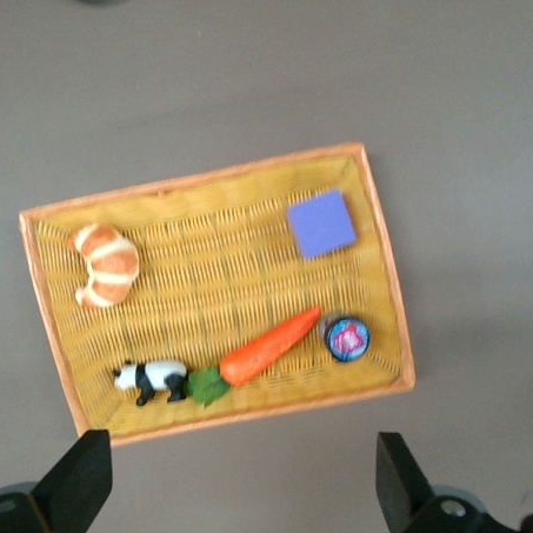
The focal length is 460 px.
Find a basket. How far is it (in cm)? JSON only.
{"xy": [225, 273], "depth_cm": 56.7}
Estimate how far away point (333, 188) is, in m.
0.551
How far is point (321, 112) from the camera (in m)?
0.560
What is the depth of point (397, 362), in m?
0.524
